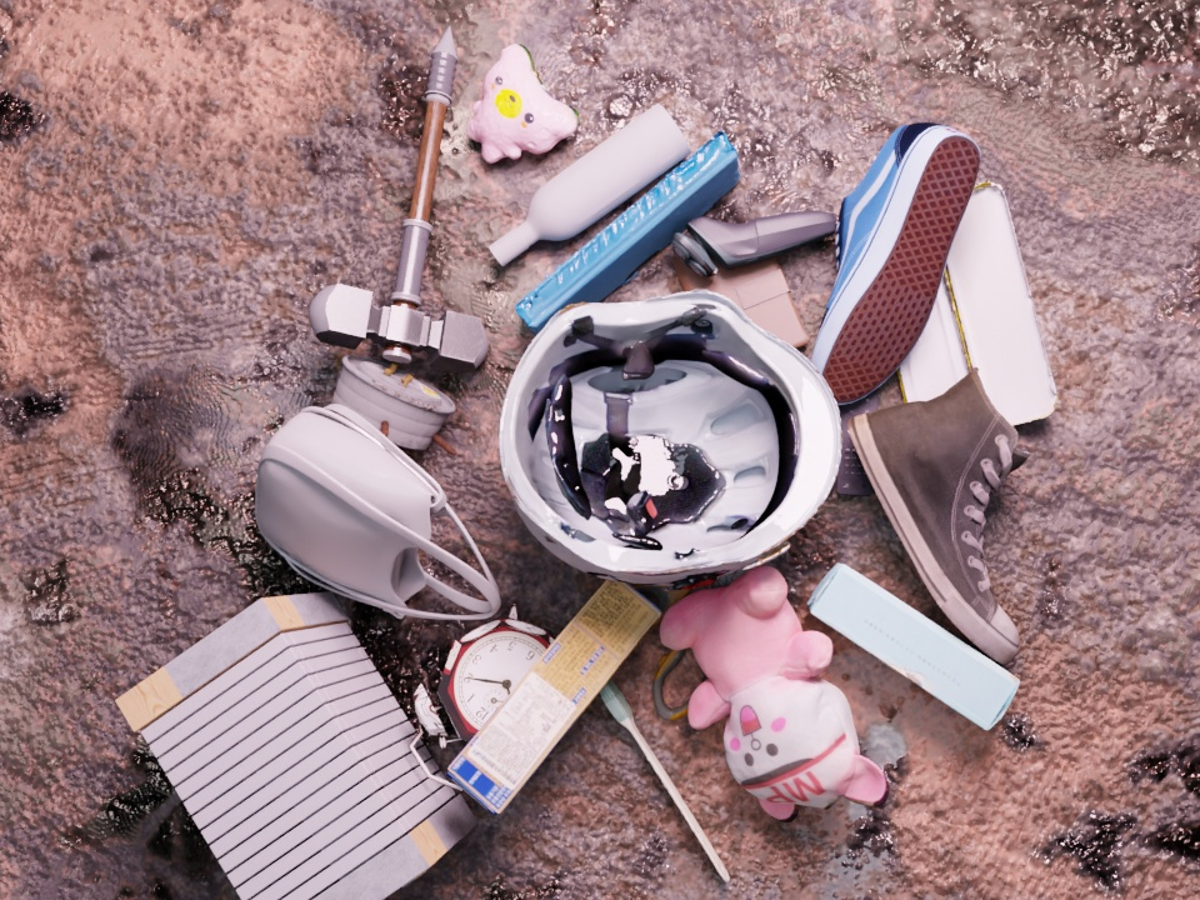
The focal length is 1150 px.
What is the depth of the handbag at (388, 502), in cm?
96.8
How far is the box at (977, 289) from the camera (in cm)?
98.8
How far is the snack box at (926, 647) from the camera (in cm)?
95.1
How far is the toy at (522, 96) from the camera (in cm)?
103.2
